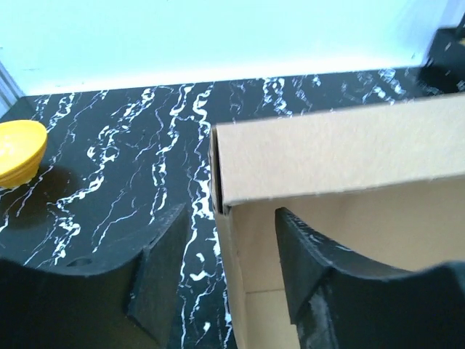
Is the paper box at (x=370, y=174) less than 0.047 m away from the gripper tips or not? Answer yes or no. no
